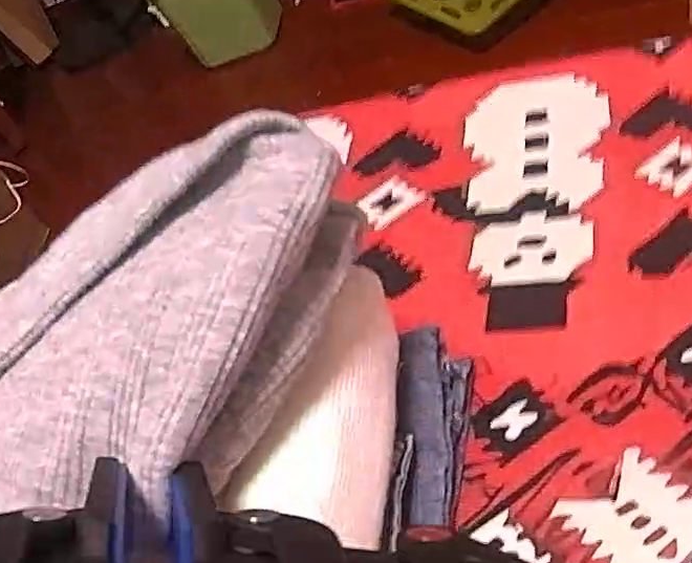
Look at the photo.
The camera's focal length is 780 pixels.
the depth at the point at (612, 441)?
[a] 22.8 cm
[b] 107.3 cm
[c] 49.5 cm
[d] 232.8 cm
a
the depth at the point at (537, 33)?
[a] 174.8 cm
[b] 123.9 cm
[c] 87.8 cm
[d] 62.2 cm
b
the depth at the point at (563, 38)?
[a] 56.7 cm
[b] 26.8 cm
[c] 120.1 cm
c
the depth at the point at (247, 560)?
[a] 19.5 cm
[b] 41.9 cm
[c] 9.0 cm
c
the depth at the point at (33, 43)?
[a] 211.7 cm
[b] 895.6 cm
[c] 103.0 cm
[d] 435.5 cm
a
